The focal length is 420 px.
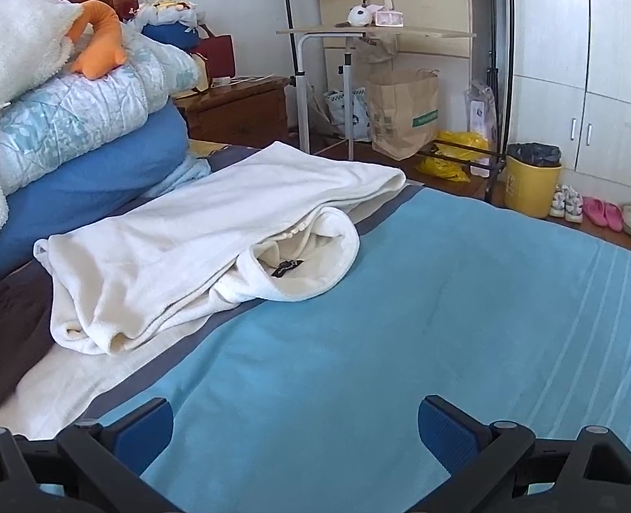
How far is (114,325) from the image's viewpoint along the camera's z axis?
411 mm

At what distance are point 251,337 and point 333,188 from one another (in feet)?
1.00

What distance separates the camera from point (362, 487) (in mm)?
280

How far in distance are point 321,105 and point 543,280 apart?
157.1 cm

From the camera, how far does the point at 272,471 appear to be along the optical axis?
0.30 m

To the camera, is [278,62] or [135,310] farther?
[278,62]

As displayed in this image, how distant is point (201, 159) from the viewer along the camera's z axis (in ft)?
2.89

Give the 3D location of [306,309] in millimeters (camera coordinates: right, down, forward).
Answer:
(-10, 59, 465)

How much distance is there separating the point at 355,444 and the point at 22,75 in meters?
0.67

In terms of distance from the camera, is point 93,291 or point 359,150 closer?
point 93,291

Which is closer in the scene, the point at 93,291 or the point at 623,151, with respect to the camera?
the point at 93,291

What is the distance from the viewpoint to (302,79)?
1.37 m

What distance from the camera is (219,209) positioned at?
608 millimetres

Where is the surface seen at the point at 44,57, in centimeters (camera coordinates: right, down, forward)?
(-42.1, -33.6, 51.6)

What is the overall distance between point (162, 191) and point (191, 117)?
43.6 centimetres

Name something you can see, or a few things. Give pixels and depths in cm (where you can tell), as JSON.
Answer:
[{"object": "paper bag", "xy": [402, 113], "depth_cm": 152.6}, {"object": "yellow bin", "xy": [531, 181], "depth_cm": 138.7}, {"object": "side table", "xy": [328, 30], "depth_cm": 123.2}, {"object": "white wardrobe", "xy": [627, 40]}]

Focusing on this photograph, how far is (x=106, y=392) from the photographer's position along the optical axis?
1.212 feet

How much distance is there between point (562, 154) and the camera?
1.57m
